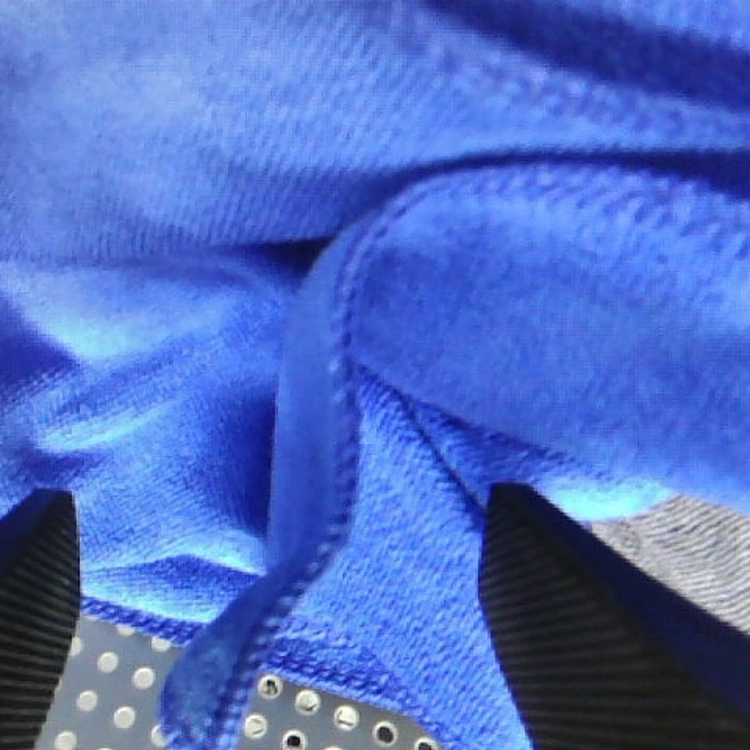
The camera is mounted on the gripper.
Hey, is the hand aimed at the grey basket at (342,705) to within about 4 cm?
no

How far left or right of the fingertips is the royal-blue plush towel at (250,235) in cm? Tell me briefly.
0.3 cm left, approximately.

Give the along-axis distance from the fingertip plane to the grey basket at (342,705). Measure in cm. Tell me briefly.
About 4.9 cm along the axis.

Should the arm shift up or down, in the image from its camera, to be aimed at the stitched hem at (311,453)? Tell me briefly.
Looks like up.

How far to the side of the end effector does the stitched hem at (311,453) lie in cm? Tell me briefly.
0.5 cm right, approximately.

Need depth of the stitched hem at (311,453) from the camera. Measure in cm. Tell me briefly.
Around 10.2 cm.

